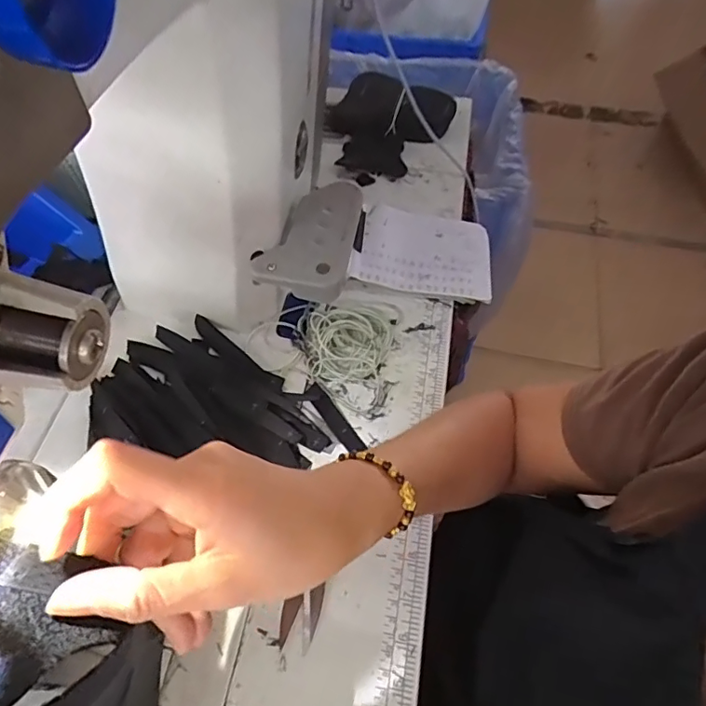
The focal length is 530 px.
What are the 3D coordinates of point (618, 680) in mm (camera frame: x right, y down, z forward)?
(108, 133, 213)

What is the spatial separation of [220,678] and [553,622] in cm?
20.7

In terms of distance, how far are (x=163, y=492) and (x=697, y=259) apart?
1.65 meters

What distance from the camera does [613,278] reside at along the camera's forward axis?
1497mm

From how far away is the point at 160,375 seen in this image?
1.389 feet

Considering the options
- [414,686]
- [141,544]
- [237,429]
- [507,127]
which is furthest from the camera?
[507,127]

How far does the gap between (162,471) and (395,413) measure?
0.26 meters

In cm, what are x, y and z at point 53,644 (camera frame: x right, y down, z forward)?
(-10.3, 10.1, 18.2)

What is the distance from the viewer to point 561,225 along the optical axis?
1503mm

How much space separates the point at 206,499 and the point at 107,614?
0.05 m

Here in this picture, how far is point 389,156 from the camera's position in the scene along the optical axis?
2.021 feet

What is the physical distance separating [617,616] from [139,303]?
15.77 inches

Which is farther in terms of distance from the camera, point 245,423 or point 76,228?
point 76,228

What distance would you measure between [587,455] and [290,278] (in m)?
0.23

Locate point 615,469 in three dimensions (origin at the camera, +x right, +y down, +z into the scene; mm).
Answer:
(147, 66, 296)

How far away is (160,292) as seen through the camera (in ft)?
1.43

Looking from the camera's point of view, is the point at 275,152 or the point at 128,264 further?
the point at 128,264

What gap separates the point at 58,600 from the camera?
187mm

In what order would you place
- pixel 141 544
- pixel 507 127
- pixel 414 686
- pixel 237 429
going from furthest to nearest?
pixel 507 127
pixel 237 429
pixel 414 686
pixel 141 544

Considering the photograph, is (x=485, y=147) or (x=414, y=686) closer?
(x=414, y=686)

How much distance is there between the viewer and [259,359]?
0.45 meters

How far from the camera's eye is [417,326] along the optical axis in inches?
18.74

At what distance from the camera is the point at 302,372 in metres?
0.45
